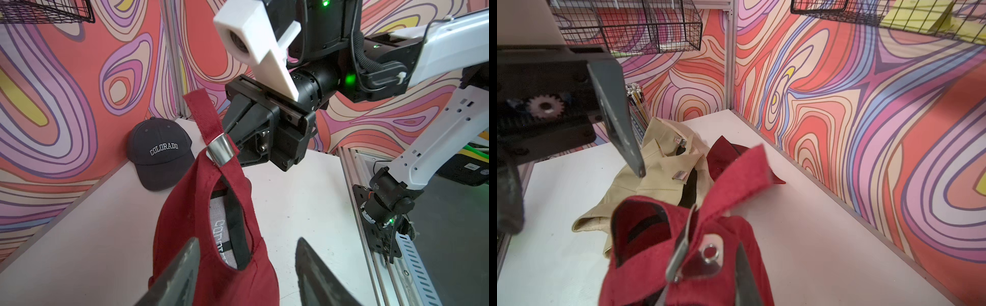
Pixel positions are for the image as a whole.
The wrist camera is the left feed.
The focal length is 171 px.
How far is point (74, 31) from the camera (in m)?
0.388
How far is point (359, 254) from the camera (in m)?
0.403
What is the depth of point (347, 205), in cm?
50.2
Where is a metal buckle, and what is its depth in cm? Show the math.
Position in the image: (220, 150)
Edges: (213, 139), (228, 160)
Apparent size = √((228 - 213)² + (160 - 139)²) = 26 px
Actual size ≈ 2.1 cm
Distance from the camera = focal length × actual size / apparent size = 171 × 2.1 / 26 = 13.8 cm
